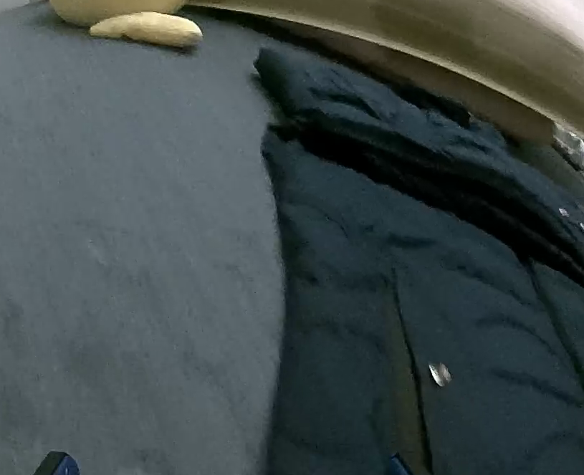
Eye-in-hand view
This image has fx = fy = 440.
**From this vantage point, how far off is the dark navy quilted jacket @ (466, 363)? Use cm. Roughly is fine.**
approx. 23 cm

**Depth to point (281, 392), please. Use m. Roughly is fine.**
approx. 0.18 m

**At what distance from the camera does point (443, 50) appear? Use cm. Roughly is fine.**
approx. 67 cm

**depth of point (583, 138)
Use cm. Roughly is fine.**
approx. 72 cm

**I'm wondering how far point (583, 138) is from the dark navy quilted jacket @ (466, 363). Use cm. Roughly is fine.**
approx. 74 cm

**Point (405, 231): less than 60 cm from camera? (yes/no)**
yes

